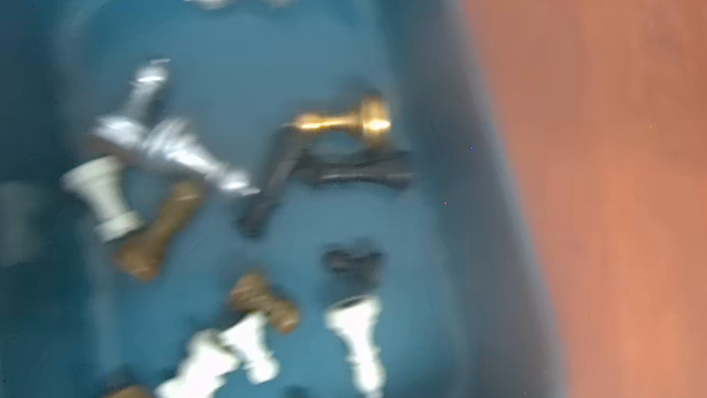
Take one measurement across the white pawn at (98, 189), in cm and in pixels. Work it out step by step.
Actual size ≈ 3.0 cm
Edges: (85, 162), (122, 236)
Size in the image = √((122 − 85)² + (236 − 162)²) = 83 px
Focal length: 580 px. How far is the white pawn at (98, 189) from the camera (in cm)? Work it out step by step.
Depth = focal length × actual size ÷ size in the image = 580 × 3.0 ÷ 83 = 21.0 cm
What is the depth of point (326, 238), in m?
0.24
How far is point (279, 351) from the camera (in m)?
0.23
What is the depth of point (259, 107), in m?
0.25
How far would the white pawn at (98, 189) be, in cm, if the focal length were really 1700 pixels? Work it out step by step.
Depth = focal length × actual size ÷ size in the image = 1700 × 3.0 ÷ 83 = 61.4 cm
